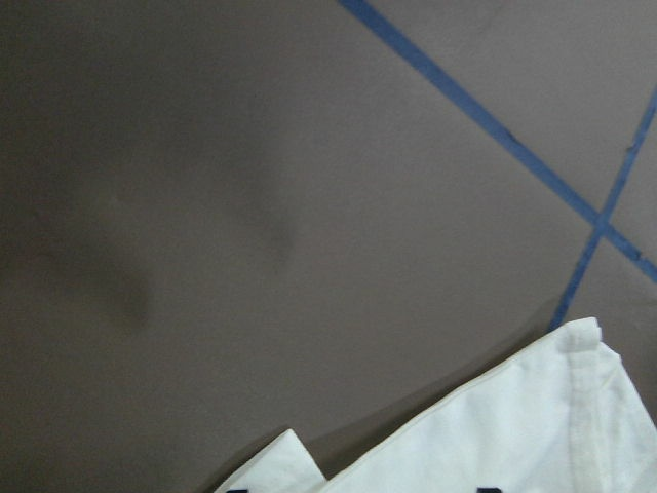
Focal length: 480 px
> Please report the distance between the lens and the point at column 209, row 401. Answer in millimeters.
About 190 mm from the camera.
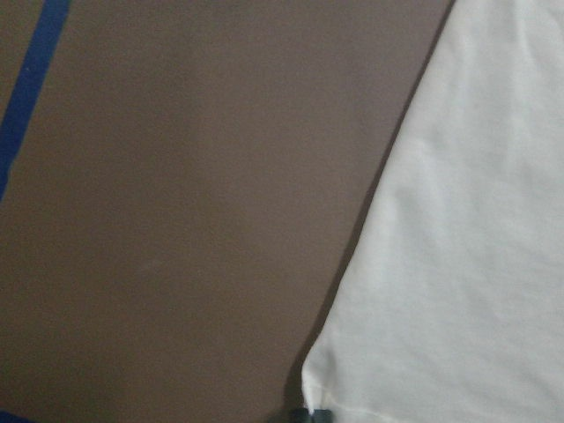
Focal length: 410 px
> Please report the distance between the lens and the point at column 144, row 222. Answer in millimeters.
About 154 mm from the camera.
